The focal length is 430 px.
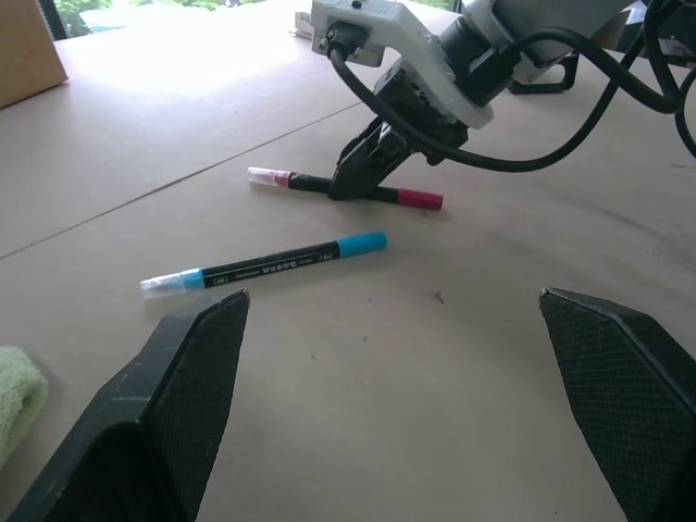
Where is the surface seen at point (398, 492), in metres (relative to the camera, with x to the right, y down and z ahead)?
(0.018, 0.086, 0.161)

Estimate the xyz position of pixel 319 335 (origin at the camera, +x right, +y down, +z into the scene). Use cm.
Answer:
(-1.5, 3.6, 21.6)

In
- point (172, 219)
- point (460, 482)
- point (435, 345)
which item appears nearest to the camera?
point (460, 482)

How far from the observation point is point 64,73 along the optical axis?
17.23 inches

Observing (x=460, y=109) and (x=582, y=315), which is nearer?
(x=582, y=315)

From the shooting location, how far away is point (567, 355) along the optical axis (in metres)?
0.09

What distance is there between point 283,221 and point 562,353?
0.22 m

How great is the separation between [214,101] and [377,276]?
28.8cm

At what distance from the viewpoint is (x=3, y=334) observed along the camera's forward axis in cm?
20.6

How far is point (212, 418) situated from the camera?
0.08 metres

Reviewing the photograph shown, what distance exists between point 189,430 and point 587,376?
73 millimetres

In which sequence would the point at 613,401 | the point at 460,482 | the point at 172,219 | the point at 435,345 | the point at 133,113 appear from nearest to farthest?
the point at 613,401
the point at 460,482
the point at 435,345
the point at 172,219
the point at 133,113

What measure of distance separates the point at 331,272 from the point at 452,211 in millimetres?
104

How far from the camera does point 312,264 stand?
0.839 feet

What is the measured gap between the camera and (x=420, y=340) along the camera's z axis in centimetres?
21.5

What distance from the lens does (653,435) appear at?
6.4 cm

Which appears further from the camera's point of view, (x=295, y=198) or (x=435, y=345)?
(x=295, y=198)

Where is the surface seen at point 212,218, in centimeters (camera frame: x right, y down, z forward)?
(-9.1, -2.9, 28.5)

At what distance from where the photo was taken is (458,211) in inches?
11.81

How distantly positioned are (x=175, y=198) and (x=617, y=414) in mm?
292

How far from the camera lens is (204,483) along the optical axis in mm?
72

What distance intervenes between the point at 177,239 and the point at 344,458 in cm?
16.9

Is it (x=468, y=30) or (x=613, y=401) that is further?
(x=468, y=30)
